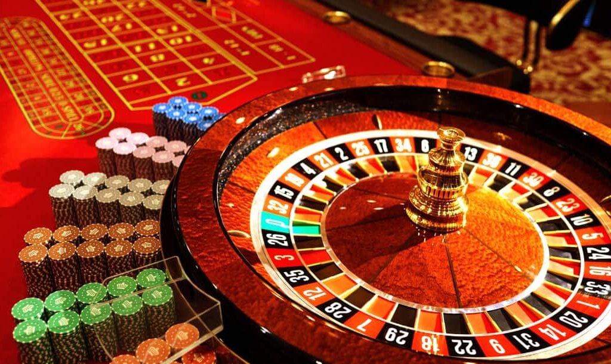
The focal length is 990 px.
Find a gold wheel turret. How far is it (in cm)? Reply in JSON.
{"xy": [441, 186], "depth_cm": 141.3}
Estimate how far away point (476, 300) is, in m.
1.32
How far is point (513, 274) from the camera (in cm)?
136.9
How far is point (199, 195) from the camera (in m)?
1.37
